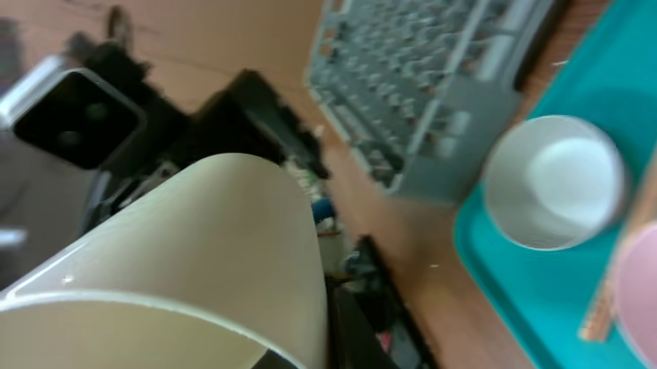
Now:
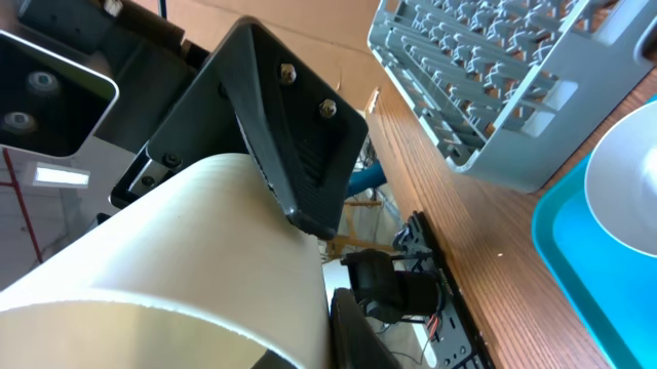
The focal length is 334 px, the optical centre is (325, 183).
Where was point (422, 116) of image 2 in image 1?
[356, 147]
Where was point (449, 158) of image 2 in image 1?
[380, 183]
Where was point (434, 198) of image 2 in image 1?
[376, 221]
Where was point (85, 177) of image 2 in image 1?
[18, 236]
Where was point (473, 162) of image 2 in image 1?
[399, 184]
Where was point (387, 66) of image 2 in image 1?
[324, 103]
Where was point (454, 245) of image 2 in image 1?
[397, 262]
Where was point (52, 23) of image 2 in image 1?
moved
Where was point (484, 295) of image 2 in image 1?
[426, 306]
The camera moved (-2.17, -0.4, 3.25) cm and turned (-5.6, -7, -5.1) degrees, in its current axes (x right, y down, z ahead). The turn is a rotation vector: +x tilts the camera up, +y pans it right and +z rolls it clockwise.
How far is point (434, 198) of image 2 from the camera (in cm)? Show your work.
In image 1: (376, 221)
Lens distortion: small
Without the rotation = (376, 221) rotated by (5.6, 7, 5.1) degrees = (416, 195)
Parallax in x = 416 − 434 = -18 px
Pixels from centre = 416 − 325 = 91 px
Depth = (focal length × move right − pixels from centre × move ahead) / parallax = (334 × (-2.17) − 91 × 3.25) / (-18) = (-724.78 − 295.75) / (-18) = -1020.53 / (-18) = 56.7 cm
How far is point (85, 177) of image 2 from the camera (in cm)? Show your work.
In image 1: (18, 236)
Lens distortion: small
Without the rotation = (18, 236) rotated by (5.6, 7, 5.1) degrees = (86, 177)
Parallax in x = 86 − 85 = 1 px, too small to triangulate
Depth by eye ≈ 329.9 cm
